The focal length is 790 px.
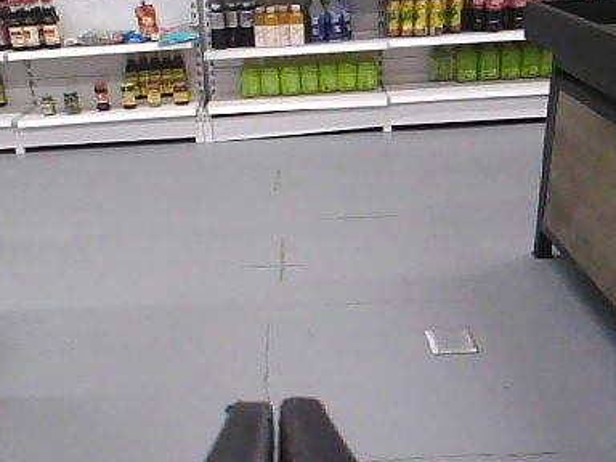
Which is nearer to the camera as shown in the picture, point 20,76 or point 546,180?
point 546,180

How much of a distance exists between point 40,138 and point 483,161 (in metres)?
2.145

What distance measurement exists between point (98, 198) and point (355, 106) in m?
1.377

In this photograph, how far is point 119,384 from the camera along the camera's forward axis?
75.01 inches

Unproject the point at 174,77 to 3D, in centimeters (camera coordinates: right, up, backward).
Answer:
(-69.4, 79.2, -410.5)

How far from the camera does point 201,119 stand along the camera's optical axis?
3942 mm

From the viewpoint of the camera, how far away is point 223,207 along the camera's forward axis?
120.96 inches

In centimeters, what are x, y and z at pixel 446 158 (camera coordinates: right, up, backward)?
(60.4, 31.9, -352.9)

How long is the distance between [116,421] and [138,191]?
1.659m

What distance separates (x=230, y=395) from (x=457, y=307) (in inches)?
28.62

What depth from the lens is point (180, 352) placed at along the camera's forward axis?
6.705 feet

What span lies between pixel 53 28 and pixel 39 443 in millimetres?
2716

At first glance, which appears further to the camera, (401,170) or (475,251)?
(401,170)

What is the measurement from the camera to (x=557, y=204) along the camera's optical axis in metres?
2.298

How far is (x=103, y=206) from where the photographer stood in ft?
10.294

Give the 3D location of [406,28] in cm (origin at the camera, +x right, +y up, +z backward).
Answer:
(48.1, 99.7, -398.1)

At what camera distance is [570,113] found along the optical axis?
7.078ft

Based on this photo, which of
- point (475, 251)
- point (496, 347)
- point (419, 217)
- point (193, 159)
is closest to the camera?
point (496, 347)

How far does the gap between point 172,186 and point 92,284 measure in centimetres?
95.5

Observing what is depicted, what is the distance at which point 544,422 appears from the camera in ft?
5.601

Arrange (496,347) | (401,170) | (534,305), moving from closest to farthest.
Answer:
(496,347) → (534,305) → (401,170)

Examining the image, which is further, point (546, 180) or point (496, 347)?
point (546, 180)

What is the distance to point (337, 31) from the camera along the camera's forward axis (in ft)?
12.954
